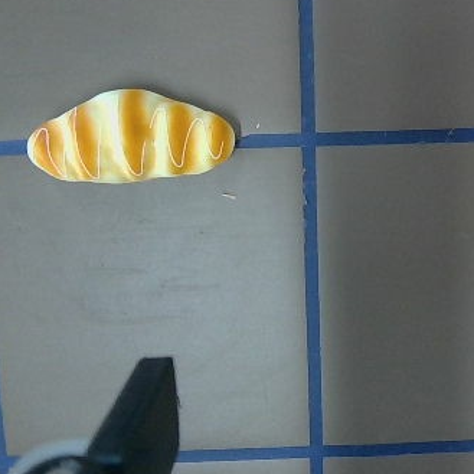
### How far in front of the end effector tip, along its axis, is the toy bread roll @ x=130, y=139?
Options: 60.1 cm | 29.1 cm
29.1 cm

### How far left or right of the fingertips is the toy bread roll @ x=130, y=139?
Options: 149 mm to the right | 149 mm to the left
149 mm to the left

